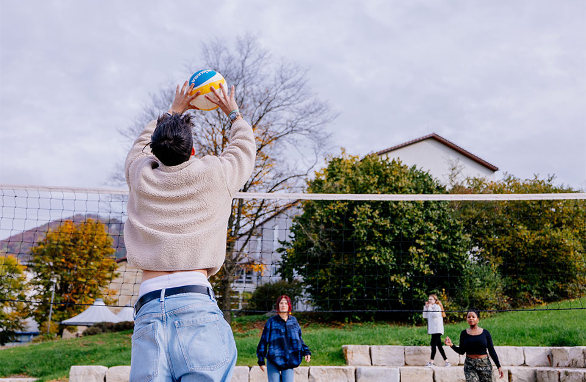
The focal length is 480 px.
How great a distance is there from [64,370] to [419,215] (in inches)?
345

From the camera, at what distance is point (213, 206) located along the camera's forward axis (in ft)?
6.29

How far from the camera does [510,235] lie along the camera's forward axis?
13.3 m

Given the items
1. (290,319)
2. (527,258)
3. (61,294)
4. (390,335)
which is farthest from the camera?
(61,294)

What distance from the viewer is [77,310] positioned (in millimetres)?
20141

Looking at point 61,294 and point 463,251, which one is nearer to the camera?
point 463,251

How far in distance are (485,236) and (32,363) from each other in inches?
472

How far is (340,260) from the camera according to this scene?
12516 mm

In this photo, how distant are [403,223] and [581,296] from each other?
5541 millimetres

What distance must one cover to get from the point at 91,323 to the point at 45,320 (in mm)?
2378

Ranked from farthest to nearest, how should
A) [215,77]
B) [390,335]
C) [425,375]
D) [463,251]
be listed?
[463,251] → [390,335] → [425,375] → [215,77]

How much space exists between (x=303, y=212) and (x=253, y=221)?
1.88m

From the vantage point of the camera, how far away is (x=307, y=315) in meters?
13.6

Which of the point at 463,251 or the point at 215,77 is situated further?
the point at 463,251

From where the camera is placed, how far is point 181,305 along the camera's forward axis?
5.64ft

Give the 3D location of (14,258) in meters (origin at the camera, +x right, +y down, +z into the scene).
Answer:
(-12.75, 3.07, 22.08)

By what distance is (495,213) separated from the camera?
1418cm

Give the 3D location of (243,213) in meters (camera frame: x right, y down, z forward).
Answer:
(-1.42, 0.65, 13.81)

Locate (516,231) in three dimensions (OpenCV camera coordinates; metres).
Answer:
(5.59, 1.01, 12.05)

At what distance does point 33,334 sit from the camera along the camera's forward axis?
952 inches

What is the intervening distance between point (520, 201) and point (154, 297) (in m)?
15.1

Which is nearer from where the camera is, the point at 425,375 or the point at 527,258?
the point at 425,375

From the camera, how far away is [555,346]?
8469mm
